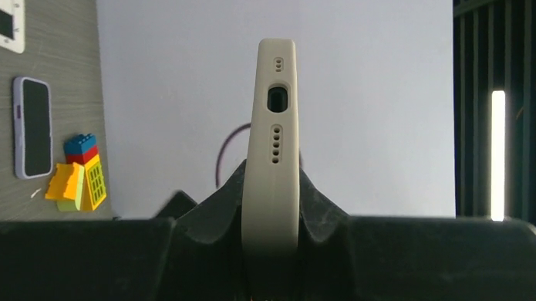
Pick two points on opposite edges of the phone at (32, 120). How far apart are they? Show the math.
Physical span ≈ 15.3 cm
Edges: (31, 78), (34, 177)
Span in pixels = √((34 − 31)² + (177 − 78)²) = 99 px
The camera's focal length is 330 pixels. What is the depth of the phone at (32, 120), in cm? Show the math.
Distance from the camera = focal length × physical span ÷ span in pixels = 330 × 15.3 ÷ 99 = 51.0 cm
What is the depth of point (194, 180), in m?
0.87
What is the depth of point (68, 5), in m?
0.65
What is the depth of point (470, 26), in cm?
254.6
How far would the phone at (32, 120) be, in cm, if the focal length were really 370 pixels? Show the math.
Distance from the camera = focal length × physical span ÷ span in pixels = 370 × 15.3 ÷ 99 = 57.2 cm
